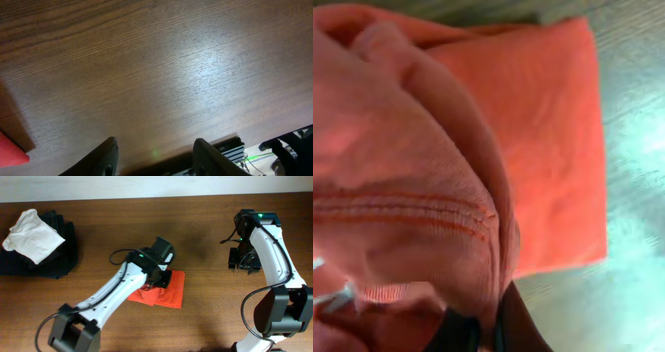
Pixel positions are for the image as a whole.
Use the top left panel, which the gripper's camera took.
Tell me the end-effector-frame translation to the shirt at x=10, y=151. Answer in inches. No need to be exact. Answer: 9in to the left, 5in down and 4in forward to get there.
